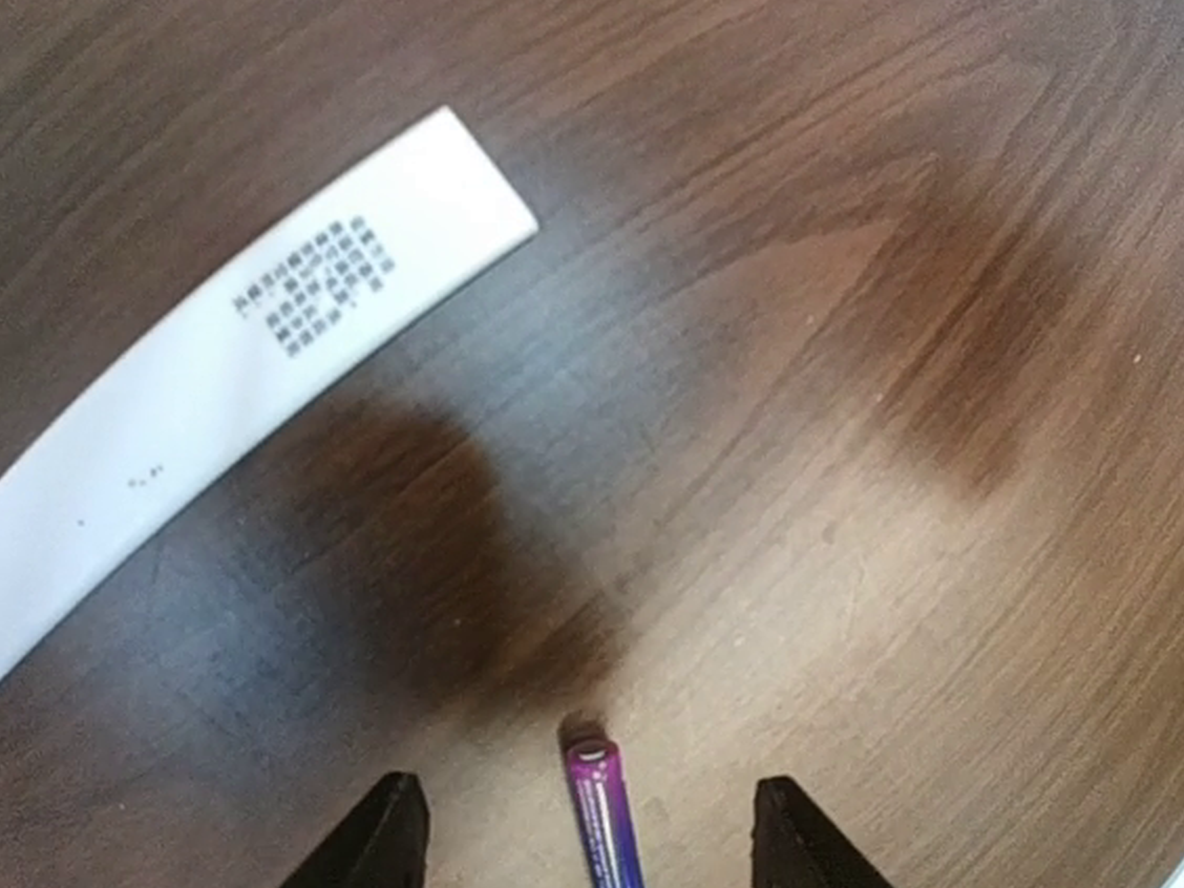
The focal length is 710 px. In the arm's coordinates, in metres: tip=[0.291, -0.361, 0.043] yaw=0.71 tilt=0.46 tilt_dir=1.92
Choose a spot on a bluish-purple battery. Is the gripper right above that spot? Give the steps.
Bluish-purple battery: pixel (593, 758)
Spot straight below the gripper: (555, 722)
Offset right in the picture: about 0.006 m
Offset up in the picture: about -0.005 m
Picture right, in the arm's axes = (cos(yaw), sin(yaw)) = (cos(0.71), sin(0.71)) = (0.758, 0.652)
Picture up, in the arm's axes = (-sin(yaw), cos(yaw)) = (-0.652, 0.758)
Move = offset right * picture right + offset up * picture up = 0.006 * (0.758, 0.652) + (-0.005) * (-0.652, 0.758) = (0.008, 0.000) m
Target = tip + move = (0.291, -0.361) + (0.008, 0.000) = (0.299, -0.361) m
Distance to move = sqrt(0.008^2 + 0.000^2) = 0.008 m
Lined up (within 0.02 m)? 0.008 < 0.02, so yes
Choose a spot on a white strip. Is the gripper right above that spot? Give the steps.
White strip: pixel (425, 213)
Spot straight below the gripper: (555, 722)
Offset right in the picture: about -0.024 m
Offset up in the picture: about 0.093 m
Picture right, in the arm's axes = (cos(yaw), sin(yaw)) = (cos(0.71), sin(0.71)) = (0.758, 0.652)
Picture up, in the arm's axes = (-sin(yaw), cos(yaw)) = (-0.652, 0.758)
Move = offset right * picture right + offset up * picture up = -0.024 * (0.758, 0.652) + 0.093 * (-0.652, 0.758) = (-0.079, 0.055) m
Target = tip + move = (0.291, -0.361) + (-0.079, 0.055) = (0.212, -0.306) m
Distance to move = sqrt((-0.079)^2 + 0.055^2) = 0.096 m
Lined up (within 0.02 m)? 0.096 >= 0.02, so no
